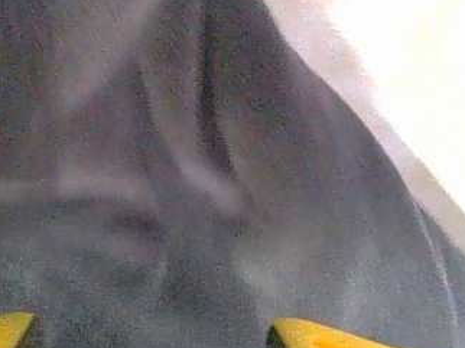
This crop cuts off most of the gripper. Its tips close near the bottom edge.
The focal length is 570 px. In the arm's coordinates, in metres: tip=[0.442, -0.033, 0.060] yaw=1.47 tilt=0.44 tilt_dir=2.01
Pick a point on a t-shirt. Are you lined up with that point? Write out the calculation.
T-shirt: at (59, 75)
Where the gripper would land: (94, 260)
Error right in the picture: about -0.007 m
Error up in the picture: about 0.041 m
Picture right, in the arm's axes = (cos(yaw), sin(yaw)) = (cos(1.47), sin(1.47)) = (0.101, 0.995)
Picture up, in the arm's axes = (-sin(yaw), cos(yaw)) = (-0.995, 0.101)
Move = error right * picture right + error up * picture up = -0.007 * (0.101, 0.995) + 0.041 * (-0.995, 0.101) = (-0.042, -0.003) m
Target = tip + move = (0.442, -0.033) + (-0.042, -0.003) = (0.400, -0.036) m
Length of the move = sqrt((-0.042)^2 + (-0.003)^2) = 0.042 m
Lined up (within 0.02 m)? 0.042 >= 0.02, so no
